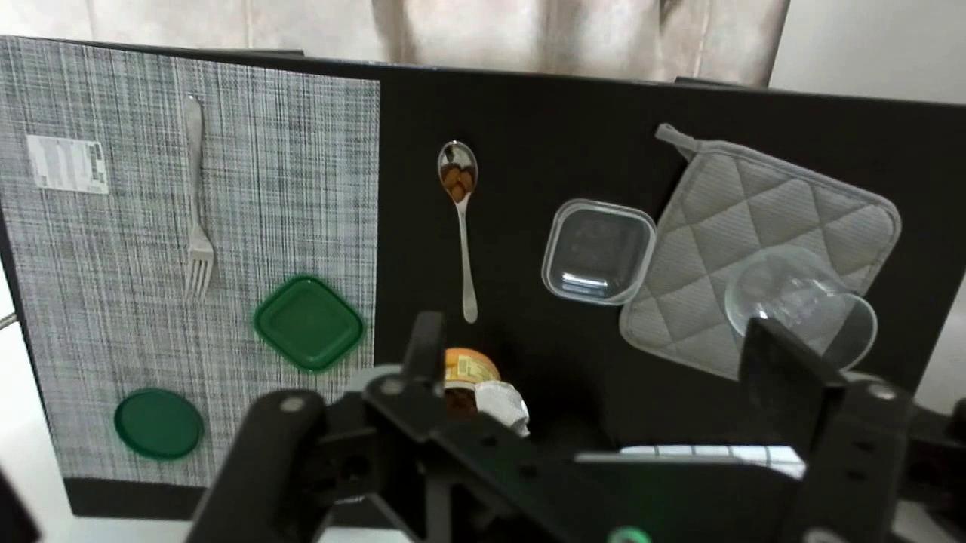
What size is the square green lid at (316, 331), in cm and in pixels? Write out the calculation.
Physical size ≈ 9.0 cm
Opposite edges: (272, 293), (344, 355)
Apparent size = √((344 − 272)² + (355 − 293)²) = 95 px
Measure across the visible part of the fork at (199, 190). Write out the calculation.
Physical size ≈ 17.8 cm
Opposite edges: (199, 102), (200, 296)
Apparent size = √((200 − 199)² + (296 − 102)²) = 194 px
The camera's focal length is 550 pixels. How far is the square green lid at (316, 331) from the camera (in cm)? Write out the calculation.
Depth = focal length × physical size / apparent size = 550 × 9.0 / 95 = 52.1 cm
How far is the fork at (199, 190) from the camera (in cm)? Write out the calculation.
Depth = focal length × physical size / apparent size = 550 × 17.8 / 194 = 50.5 cm
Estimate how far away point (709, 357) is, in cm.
54.0
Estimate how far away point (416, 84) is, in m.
0.452
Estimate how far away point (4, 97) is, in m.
0.456
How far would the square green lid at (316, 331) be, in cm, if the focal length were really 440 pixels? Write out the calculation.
Depth = focal length × physical size / apparent size = 440 × 9.0 / 95 = 41.7 cm
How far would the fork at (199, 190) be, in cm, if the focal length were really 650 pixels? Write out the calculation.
Depth = focal length × physical size / apparent size = 650 × 17.8 / 194 = 59.6 cm
